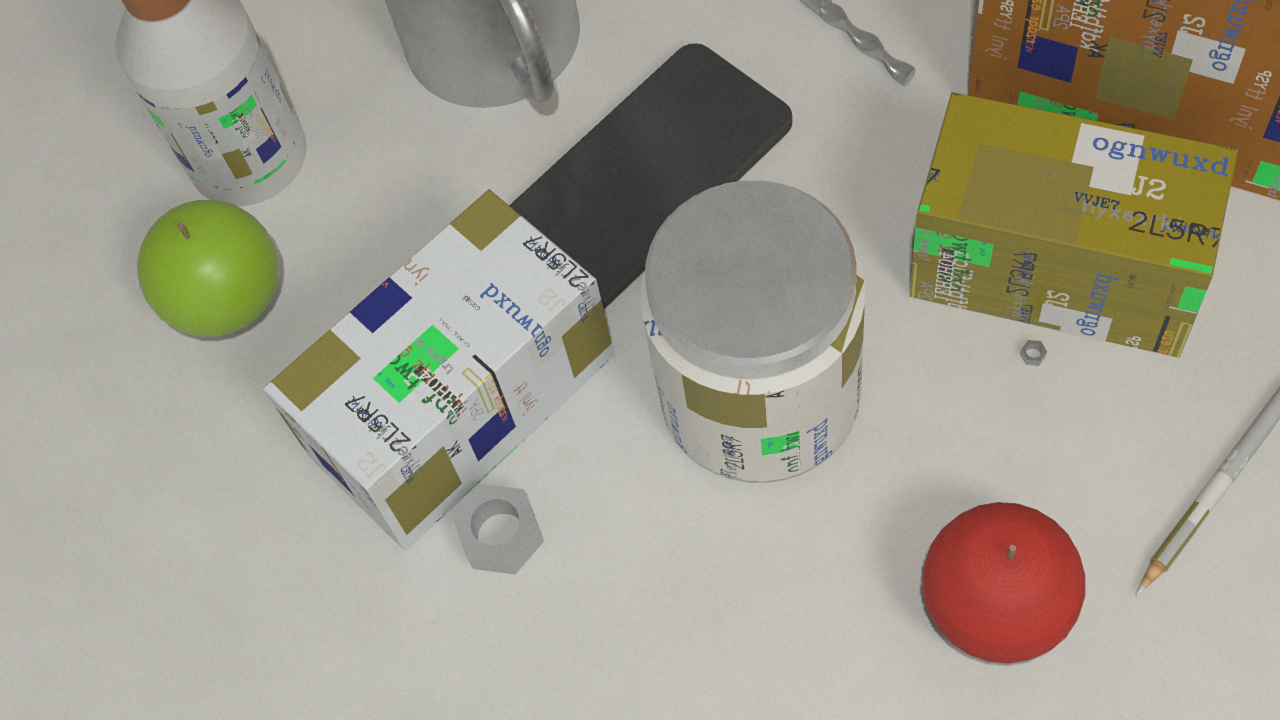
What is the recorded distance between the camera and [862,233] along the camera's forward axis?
0.79m

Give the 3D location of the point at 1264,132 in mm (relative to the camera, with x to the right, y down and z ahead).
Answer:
(264, -96, 738)

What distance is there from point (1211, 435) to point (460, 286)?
319 millimetres

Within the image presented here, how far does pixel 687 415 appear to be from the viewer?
0.70 m

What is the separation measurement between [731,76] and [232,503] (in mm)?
302

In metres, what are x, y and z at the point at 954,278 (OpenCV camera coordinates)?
(0.134, -0.035, 0.745)

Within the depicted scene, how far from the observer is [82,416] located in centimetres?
78.6

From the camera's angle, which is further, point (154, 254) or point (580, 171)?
point (580, 171)

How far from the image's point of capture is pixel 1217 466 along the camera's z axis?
2.373ft

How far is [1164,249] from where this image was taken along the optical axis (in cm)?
68.8

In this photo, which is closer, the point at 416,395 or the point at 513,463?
the point at 416,395

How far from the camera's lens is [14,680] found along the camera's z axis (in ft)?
2.40

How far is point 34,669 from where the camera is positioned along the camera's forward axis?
73.4cm

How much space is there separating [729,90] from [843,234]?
182 millimetres

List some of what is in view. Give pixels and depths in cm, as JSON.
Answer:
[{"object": "box", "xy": [445, 367], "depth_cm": 69.8}, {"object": "nut", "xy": [491, 506], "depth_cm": 73.6}]

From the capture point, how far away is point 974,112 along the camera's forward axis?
0.72 meters

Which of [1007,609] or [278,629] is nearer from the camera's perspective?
[1007,609]

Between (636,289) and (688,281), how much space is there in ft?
0.43
